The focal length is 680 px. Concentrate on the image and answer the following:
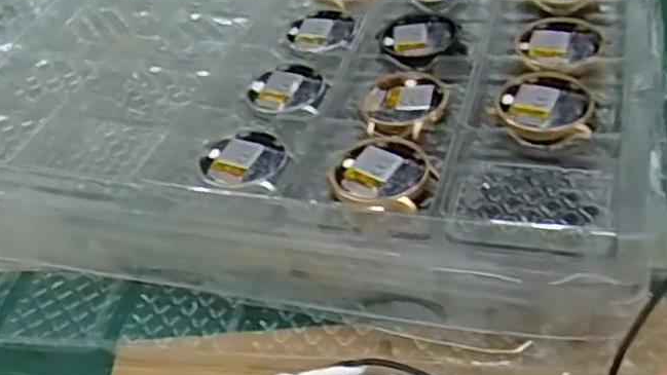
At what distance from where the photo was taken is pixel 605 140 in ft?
1.003

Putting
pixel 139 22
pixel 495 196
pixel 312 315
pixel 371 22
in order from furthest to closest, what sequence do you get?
pixel 139 22 → pixel 371 22 → pixel 312 315 → pixel 495 196

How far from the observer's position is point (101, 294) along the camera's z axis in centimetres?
37.2

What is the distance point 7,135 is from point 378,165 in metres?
0.212

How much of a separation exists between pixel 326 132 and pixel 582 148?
0.119 m

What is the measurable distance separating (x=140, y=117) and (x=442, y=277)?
0.624ft

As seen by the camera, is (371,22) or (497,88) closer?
(497,88)

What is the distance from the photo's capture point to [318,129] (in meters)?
0.340

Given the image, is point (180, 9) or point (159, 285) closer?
point (159, 285)

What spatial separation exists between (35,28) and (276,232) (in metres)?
0.267

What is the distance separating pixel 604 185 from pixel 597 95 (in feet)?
0.188

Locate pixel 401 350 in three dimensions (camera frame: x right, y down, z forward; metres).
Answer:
(0.032, 0.077, 0.320)

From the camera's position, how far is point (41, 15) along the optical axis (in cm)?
47.0

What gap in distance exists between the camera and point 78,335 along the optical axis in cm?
35.4

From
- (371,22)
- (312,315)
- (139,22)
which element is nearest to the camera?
(312,315)

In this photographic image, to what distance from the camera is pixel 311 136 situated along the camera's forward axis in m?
0.338

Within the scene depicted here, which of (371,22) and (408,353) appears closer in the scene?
(408,353)

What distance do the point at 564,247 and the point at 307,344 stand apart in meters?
0.130

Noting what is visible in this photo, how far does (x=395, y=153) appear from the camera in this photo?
0.317m

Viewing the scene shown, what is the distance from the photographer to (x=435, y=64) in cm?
36.6

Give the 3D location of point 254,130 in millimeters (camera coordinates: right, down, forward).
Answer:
(-40, -29, 345)

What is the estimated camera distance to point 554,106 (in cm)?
32.7

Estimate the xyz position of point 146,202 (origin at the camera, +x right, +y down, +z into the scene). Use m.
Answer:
(-0.090, 0.007, 0.328)
